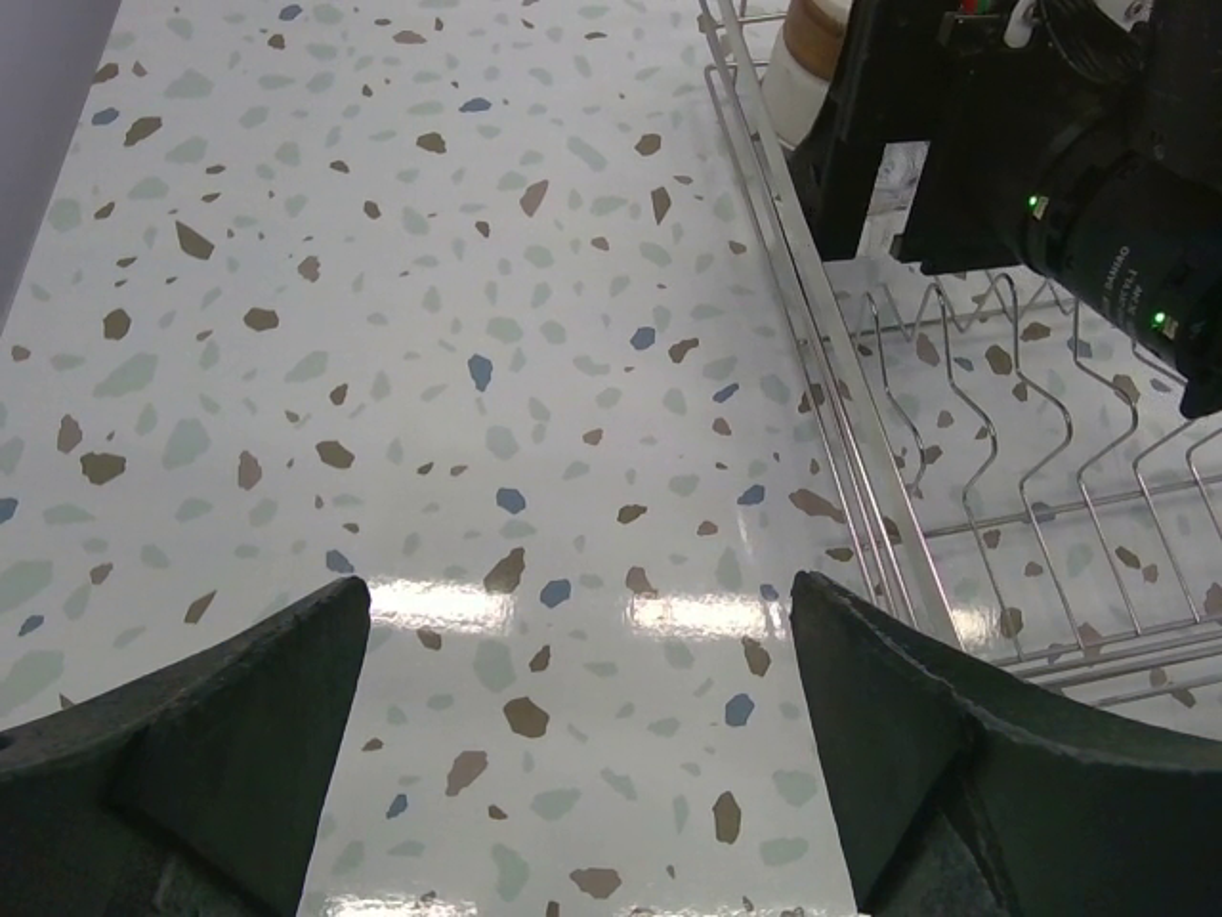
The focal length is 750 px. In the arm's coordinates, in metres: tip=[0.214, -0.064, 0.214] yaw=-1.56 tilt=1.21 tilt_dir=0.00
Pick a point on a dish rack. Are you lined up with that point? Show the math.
Dish rack: at (1024, 482)
Spot straight below the gripper: (589, 682)
Gap right in the picture ≈ 0.224 m
Gap up in the picture ≈ 0.099 m
Picture right, in the arm's axes = (cos(yaw), sin(yaw)) = (cos(-1.56), sin(-1.56)) = (0.011, -1.000)
Picture up, in the arm's axes = (-sin(yaw), cos(yaw)) = (1.000, 0.011)
Move = gap right · picture right + gap up · picture up = 0.224 · (0.011, -1.000) + 0.099 · (1.000, 0.011) = (0.101, -0.223) m
Goal = tip + move = (0.214, -0.064) + (0.101, -0.223) = (0.315, -0.287) m
Length of the move = √(0.101² + (-0.223)²) = 0.245 m
Lined up (within 0.02 m)? 0.245 ≥ 0.02, so no
